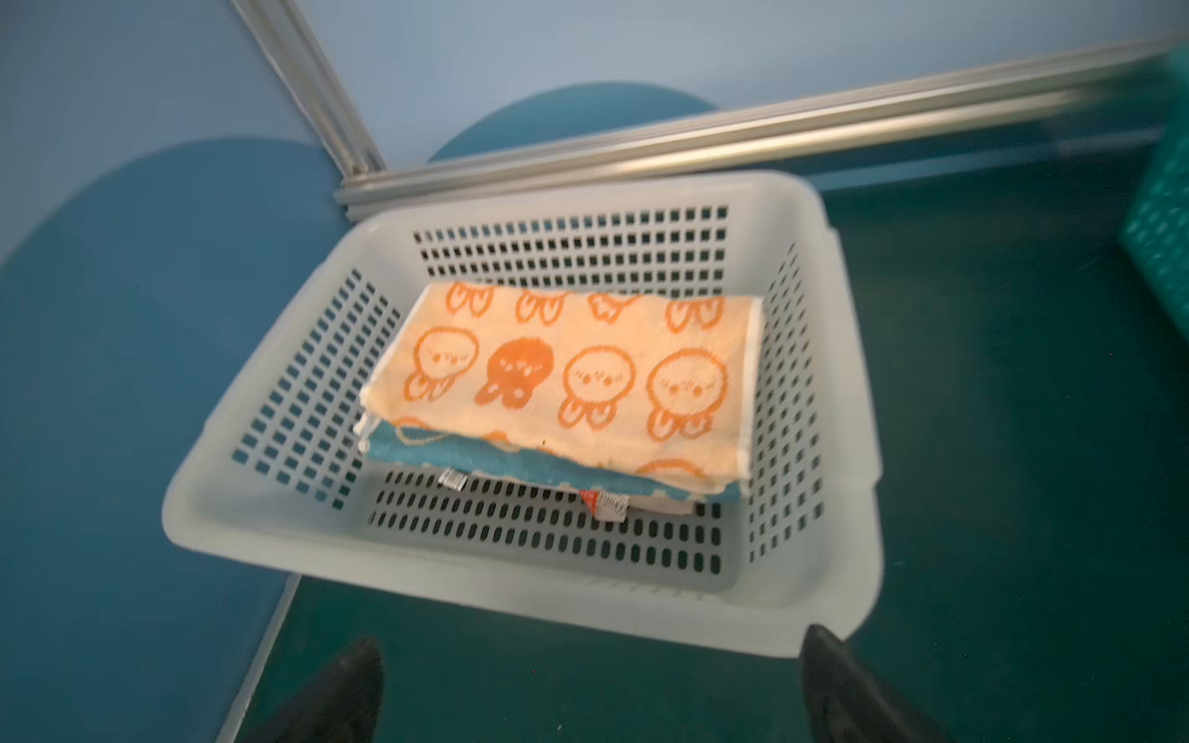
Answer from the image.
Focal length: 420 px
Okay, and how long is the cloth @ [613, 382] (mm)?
around 240 millimetres
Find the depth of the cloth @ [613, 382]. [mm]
Estimated at 256 millimetres.
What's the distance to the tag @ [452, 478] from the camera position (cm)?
Looks like 26 centimetres.
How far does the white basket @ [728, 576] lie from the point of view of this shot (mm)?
228 millimetres, roughly.
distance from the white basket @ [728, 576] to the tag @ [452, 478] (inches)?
They're about 7 inches apart.
